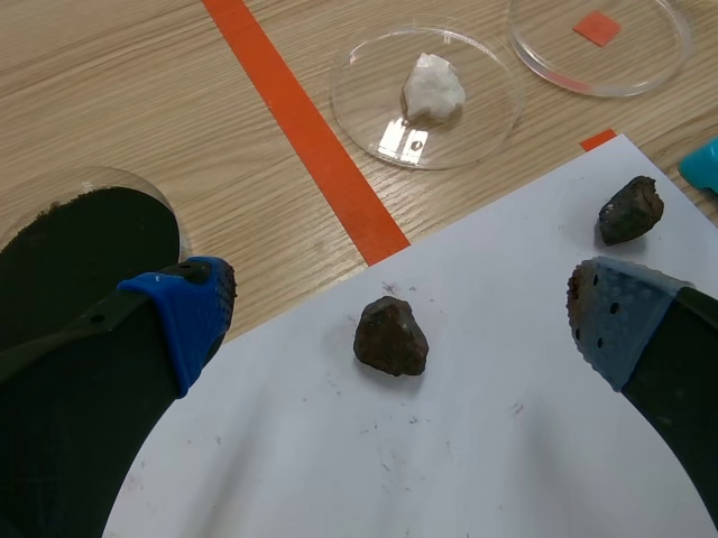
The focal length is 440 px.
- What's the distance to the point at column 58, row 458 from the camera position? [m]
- Roughly 0.065 m
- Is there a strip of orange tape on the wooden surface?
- Yes, there is.
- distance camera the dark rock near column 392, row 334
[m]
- Roughly 0.148 m
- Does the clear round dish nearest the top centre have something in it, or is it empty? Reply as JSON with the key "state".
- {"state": "has something in it"}
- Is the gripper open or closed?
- It's open.
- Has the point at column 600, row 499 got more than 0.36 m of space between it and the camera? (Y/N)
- N
